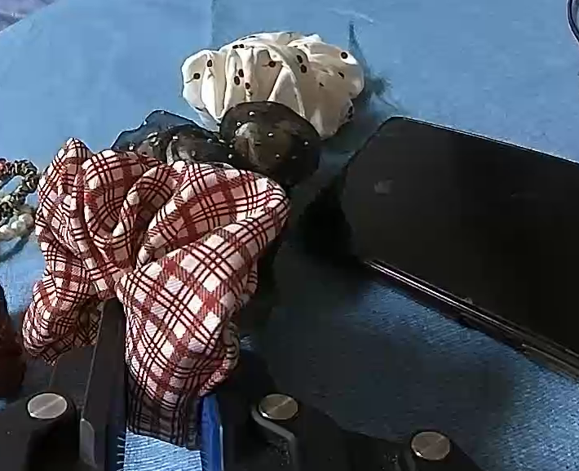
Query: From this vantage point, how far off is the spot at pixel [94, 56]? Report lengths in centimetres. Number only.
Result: 42
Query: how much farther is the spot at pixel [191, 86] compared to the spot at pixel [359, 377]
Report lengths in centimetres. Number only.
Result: 7
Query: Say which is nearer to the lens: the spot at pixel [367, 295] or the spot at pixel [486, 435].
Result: spot at pixel [486, 435]
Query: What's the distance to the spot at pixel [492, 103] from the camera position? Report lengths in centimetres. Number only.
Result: 22
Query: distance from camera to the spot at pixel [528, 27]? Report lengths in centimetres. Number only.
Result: 25
